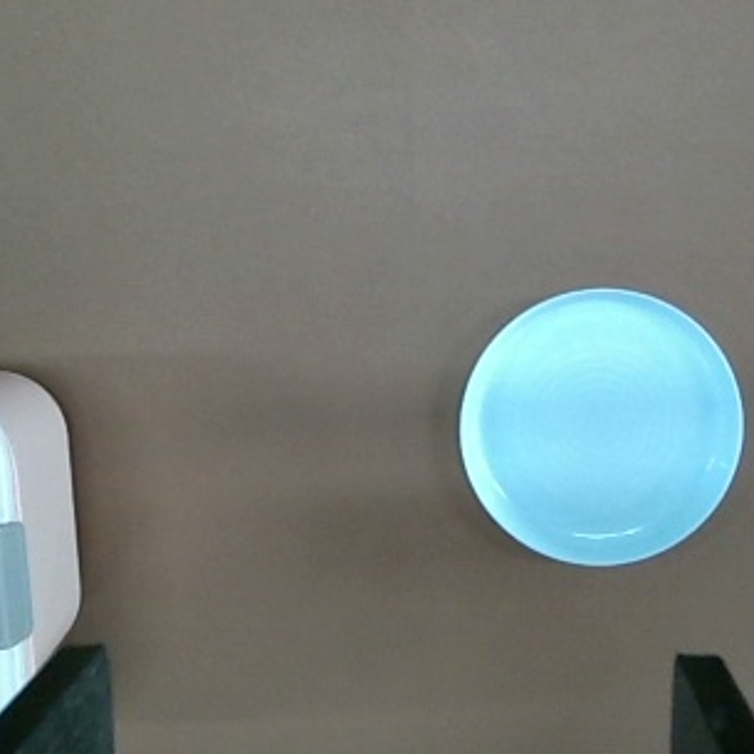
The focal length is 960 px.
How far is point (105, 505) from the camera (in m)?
0.657
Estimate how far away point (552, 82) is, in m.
0.620
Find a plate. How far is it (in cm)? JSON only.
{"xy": [601, 404], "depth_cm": 63.6}
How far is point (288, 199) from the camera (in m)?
0.631
